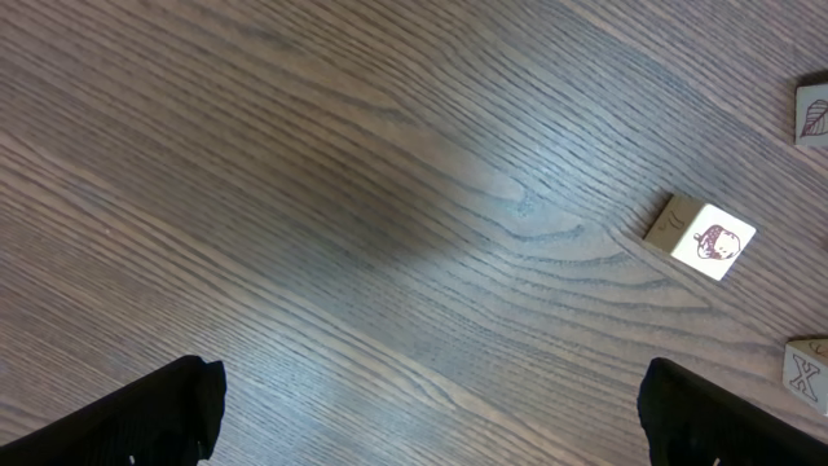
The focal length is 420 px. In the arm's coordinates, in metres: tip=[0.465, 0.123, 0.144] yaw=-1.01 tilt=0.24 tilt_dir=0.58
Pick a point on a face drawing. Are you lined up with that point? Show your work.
Face drawing: pixel (719, 246)
Going straight down, the gripper lands at: (415, 238)
Offset right in the picture ≈ 0.152 m
Offset up in the picture ≈ 0.005 m
Picture right, in the arm's axes = (cos(yaw), sin(yaw)) = (cos(-1.01), sin(-1.01)) = (0.532, -0.847)
Picture up, in the arm's axes = (-sin(yaw), cos(yaw)) = (0.847, 0.532)
Move = offset right · picture right + offset up · picture up = 0.152 · (0.532, -0.847) + 0.005 · (0.847, 0.532) = (0.085, -0.126) m
Goal = tip + move = (0.465, 0.123) + (0.085, -0.126) = (0.550, -0.003) m
Length of the move = √(0.085² + (-0.126)²) = 0.152 m
Lined up (within 0.02 m)? 0.152 ≥ 0.02, so no
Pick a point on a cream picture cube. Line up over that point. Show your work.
Cream picture cube: pixel (809, 101)
Going straight down, the gripper lands at: (415, 238)
Offset right in the picture ≈ 0.199 m
Offset up in the picture ≈ 0.076 m
Picture right, in the arm's axes = (cos(yaw), sin(yaw)) = (cos(-1.01), sin(-1.01)) = (0.532, -0.847)
Picture up, in the arm's axes = (-sin(yaw), cos(yaw)) = (0.847, 0.532)
Move = offset right · picture right + offset up · picture up = 0.199 · (0.532, -0.847) + 0.076 · (0.847, 0.532) = (0.170, -0.128) m
Goal = tip + move = (0.465, 0.123) + (0.170, -0.128) = (0.635, -0.005) m
Length of the move = √(0.170² + (-0.128)²) = 0.213 m
Lined up already (within 0.02 m)? 0.213 ≥ 0.02, so no
